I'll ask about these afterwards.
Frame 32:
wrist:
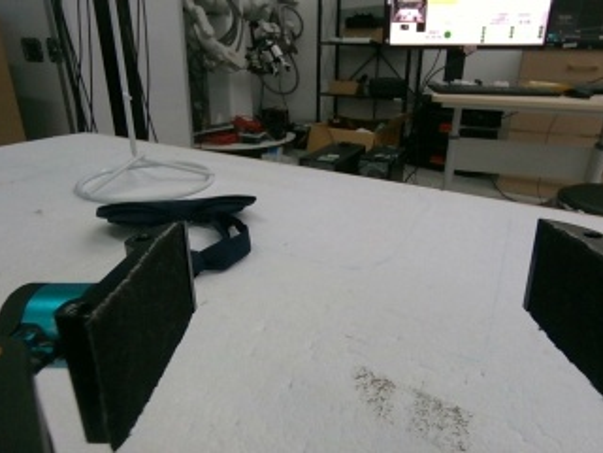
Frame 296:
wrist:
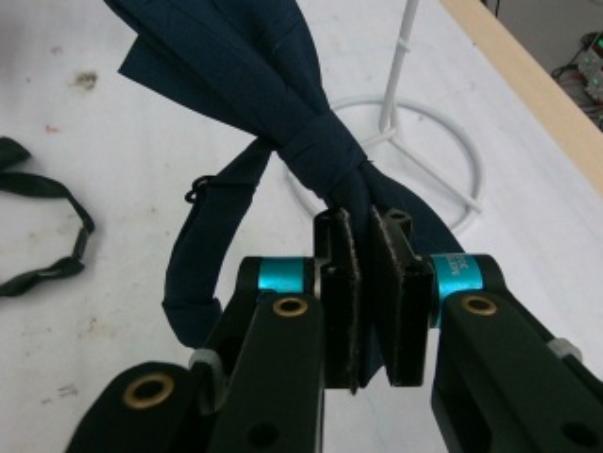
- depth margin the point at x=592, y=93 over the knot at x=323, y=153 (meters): 1.25
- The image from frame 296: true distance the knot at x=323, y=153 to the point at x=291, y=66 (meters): 0.02
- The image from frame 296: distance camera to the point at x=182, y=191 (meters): 0.27
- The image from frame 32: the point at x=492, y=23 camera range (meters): 1.50
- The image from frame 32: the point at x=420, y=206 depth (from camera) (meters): 0.38
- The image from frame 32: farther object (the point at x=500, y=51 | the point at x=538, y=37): point at x=500, y=51
